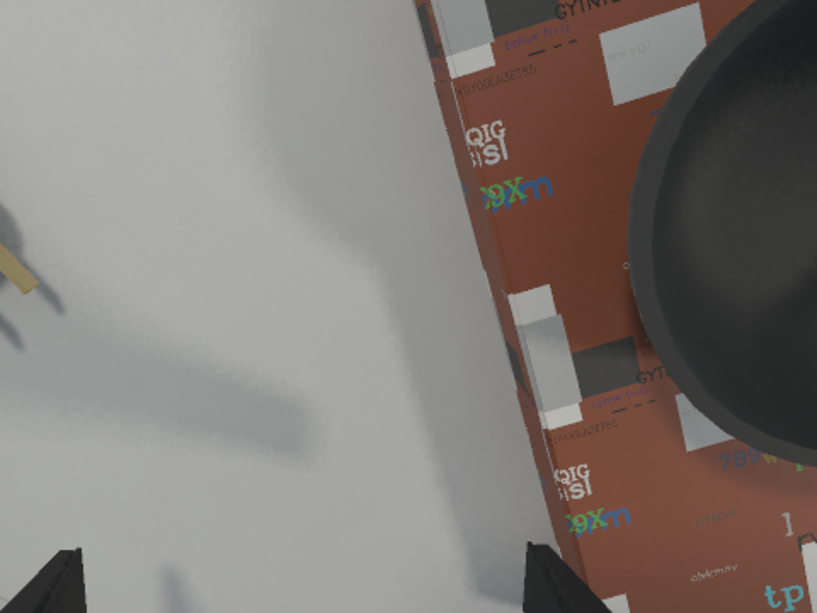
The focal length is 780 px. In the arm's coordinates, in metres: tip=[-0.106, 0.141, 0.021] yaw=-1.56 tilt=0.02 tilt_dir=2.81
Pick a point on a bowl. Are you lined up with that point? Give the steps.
Bowl: pixel (768, 232)
Where the gripper would land: (308, 485)
Error right in the picture: about 0.086 m
Error up in the picture: about 0.065 m
Picture right, in the arm's axes = (cos(yaw), sin(yaw)) = (cos(-1.56), sin(-1.56)) = (0.011, -1.000)
Picture up, in the arm's axes = (-sin(yaw), cos(yaw)) = (1.000, 0.011)
Move = error right * picture right + error up * picture up = 0.086 * (0.011, -1.000) + 0.065 * (1.000, 0.011) = (0.066, -0.085) m
New position = tip + move = (-0.106, 0.141) + (0.066, -0.085) = (-0.040, 0.056) m
Length of the move = sqrt(0.066^2 + (-0.085)^2) = 0.108 m
Lined up (within 0.02 m)? 0.108 >= 0.02, so no
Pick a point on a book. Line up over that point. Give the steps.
Book: pixel (579, 334)
Where the gripper would land: (308, 485)
Error right in the picture: about 0.053 m
Error up in the picture: about 0.044 m
Picture right, in the arm's axes = (cos(yaw), sin(yaw)) = (cos(-1.56), sin(-1.56)) = (0.011, -1.000)
Picture up, in the arm's axes = (-sin(yaw), cos(yaw)) = (1.000, 0.011)
Move = error right * picture right + error up * picture up = 0.053 * (0.011, -1.000) + 0.044 * (1.000, 0.011) = (0.045, -0.053) m
New position = tip + move = (-0.106, 0.141) + (0.045, -0.053) = (-0.061, 0.088) m
Length of the move = sqrt(0.045^2 + (-0.053)^2) = 0.070 m
Lined up to begin with (within 0.02 m)? 0.070 >= 0.02, so no
